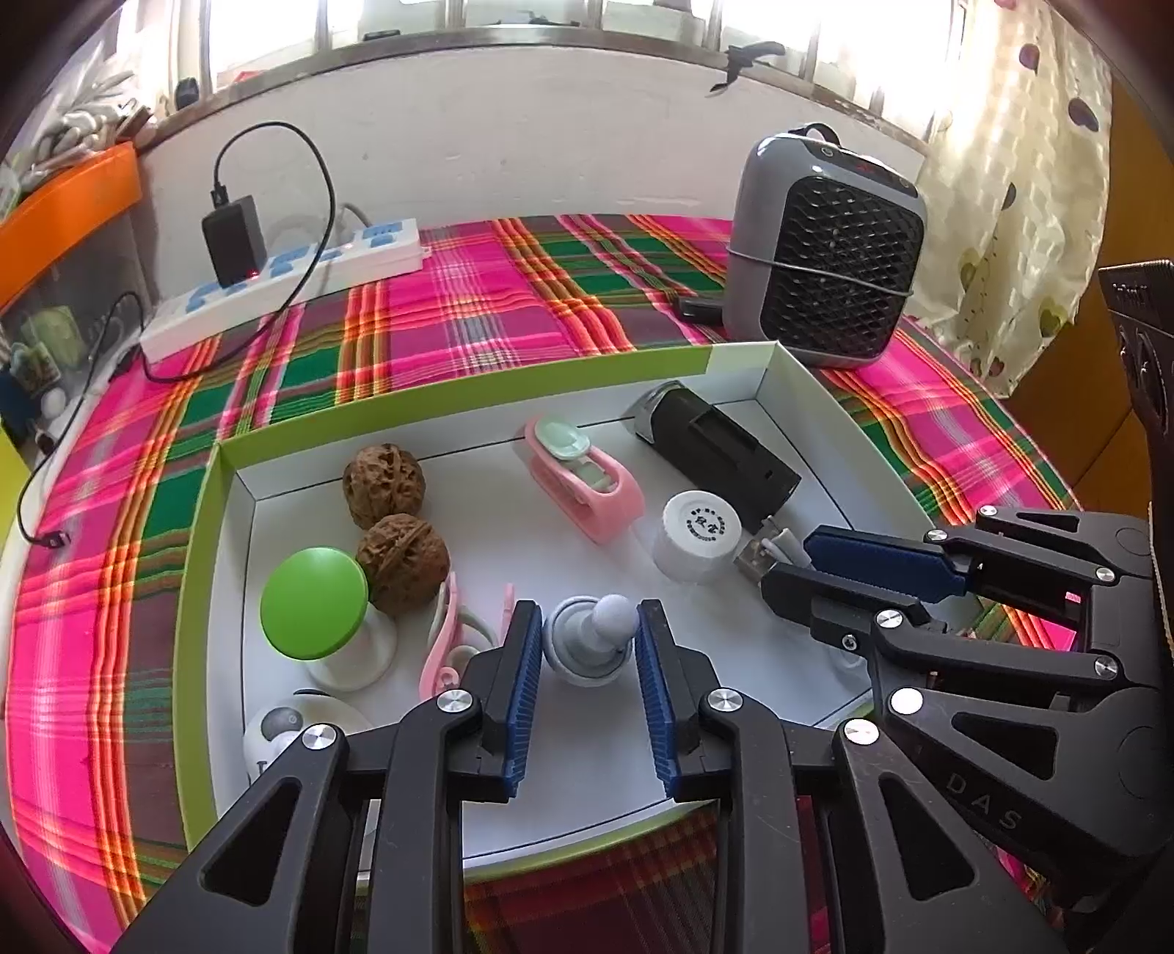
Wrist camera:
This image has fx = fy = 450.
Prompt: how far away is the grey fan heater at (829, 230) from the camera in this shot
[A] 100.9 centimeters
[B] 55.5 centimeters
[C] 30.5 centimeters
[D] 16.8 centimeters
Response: D

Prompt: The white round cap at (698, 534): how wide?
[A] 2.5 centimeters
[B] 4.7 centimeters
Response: A

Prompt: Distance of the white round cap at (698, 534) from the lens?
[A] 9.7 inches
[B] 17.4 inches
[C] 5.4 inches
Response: C

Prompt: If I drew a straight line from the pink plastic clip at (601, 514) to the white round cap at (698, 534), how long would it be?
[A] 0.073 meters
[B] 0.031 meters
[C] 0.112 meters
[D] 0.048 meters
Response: B

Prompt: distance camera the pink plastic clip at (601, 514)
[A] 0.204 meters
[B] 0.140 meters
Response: B

